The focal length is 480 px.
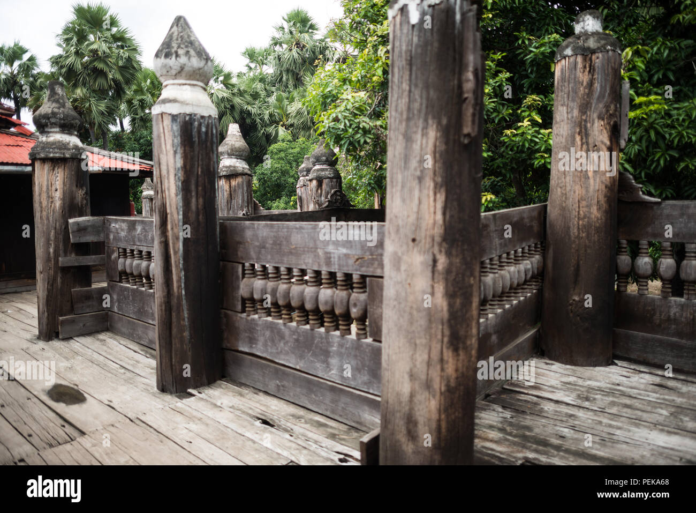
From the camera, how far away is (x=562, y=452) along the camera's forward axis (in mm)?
2281

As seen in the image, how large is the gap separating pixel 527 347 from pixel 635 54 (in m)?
4.03

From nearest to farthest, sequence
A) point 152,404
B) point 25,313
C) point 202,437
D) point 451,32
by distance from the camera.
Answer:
point 451,32
point 202,437
point 152,404
point 25,313

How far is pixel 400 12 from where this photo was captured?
1817 millimetres

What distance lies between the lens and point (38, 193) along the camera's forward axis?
4324 mm

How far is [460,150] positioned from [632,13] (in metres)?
5.75

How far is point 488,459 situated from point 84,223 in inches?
156

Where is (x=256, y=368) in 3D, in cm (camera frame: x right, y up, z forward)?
(-60, -73, 312)

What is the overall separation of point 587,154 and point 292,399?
8.57ft

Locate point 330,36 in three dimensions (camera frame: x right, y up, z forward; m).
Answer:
(-0.41, 4.96, 10.79)

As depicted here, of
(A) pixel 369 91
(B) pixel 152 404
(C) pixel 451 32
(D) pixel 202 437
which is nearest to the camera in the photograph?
(C) pixel 451 32

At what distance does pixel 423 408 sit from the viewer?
1.84 metres

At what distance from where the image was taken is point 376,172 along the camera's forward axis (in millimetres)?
7559

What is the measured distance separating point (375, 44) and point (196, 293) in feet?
18.8

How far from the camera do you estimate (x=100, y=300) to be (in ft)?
15.0

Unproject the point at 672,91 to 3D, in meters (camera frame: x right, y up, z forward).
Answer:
(3.64, 1.85, 5.36)

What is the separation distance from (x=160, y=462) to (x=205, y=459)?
0.66ft

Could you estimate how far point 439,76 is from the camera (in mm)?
1733

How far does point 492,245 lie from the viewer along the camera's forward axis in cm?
296

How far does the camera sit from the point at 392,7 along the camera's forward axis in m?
1.84
